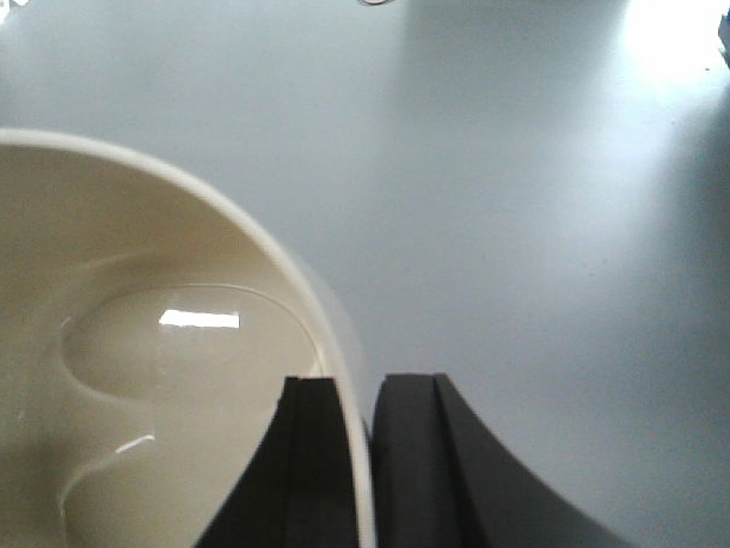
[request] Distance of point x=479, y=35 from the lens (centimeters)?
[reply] approx. 233 cm
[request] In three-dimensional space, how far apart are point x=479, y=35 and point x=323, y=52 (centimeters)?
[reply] approx. 62 cm
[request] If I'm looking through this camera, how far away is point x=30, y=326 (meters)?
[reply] approx. 0.15 m
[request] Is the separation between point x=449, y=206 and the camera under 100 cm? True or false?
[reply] false
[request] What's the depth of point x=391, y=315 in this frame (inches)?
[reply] approx. 53 in
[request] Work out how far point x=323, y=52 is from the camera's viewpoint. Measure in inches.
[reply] approx. 91 in
